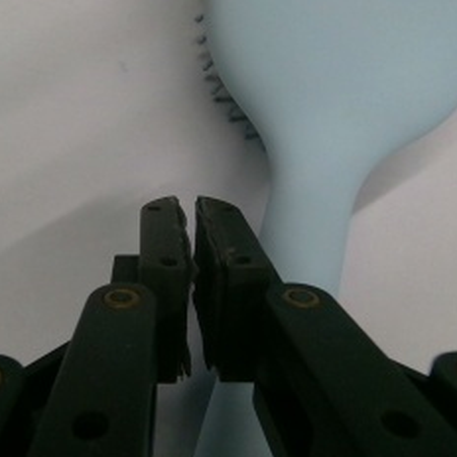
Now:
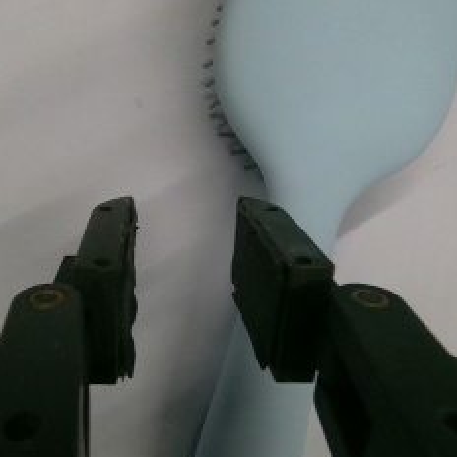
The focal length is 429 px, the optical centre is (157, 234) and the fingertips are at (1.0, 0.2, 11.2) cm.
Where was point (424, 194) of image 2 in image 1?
[452, 162]
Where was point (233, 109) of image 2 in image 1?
[232, 79]
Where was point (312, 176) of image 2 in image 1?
[322, 145]
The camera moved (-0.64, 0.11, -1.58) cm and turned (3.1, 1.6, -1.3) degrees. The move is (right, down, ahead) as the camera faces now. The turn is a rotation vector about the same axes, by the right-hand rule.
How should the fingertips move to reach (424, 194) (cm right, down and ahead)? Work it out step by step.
Match in image 1: (452, 162)
Lens distortion: small
Without the rotation = (452, 162) rotated by (-3.1, -1.6, 1.3) degrees = (434, 193)
Disparity in x = 434 - 424 = 10 px
Pixels from centre = 434 - 157 = 277 px
Depth = (focal length * move right - pixels from centre * move ahead) / disparity = (429 * (-0.64) - 277 * (-1.58)) / 10 = (-274.56 - (-437.66)) / 10 = 163.1 / 10 = 16.3 cm
Right of the camera = (x - centre x) * depth / focal length = (424 - 157) * 16.3 / 429 = 10.1 cm
Down from the camera = (y - centre y) * depth / focal length = (194 - 234) * 16.3 / 429 = -1.5 cm
From the fingertips = (right, down, depth) - fingertips = (10.1, -1.5, 16.3) - (1.0, 0.2, 11.2) = (9.1, -1.7, 5.1) cm
Would closing now pinch that exact spot? no
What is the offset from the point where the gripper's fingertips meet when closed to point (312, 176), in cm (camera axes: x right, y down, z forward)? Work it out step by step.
Match in image 1: (322, 145)
Lens distortion: small
Without the rotation = (322, 145) rotated by (-3.1, -1.6, 1.3) degrees = (309, 173)
Disparity in x = 309 - 312 = -3 px, too small to triangulate
Depth ~ 11.8 cm
Right of the camera = (x - centre x) * depth / focal length = (312 - 157) * 11.8 / 429 = 4.3 cm
Down from the camera = (y - centre y) * depth / focal length = (176 - 234) * 11.8 / 429 = -1.6 cm
From the fingertips = (right, down, depth) - fingertips = (4.3, -1.6, 11.8) - (1.0, 0.2, 11.2) = (3.3, -1.8, 0.6) cm
Would closing now pinch that exact spot? maybe
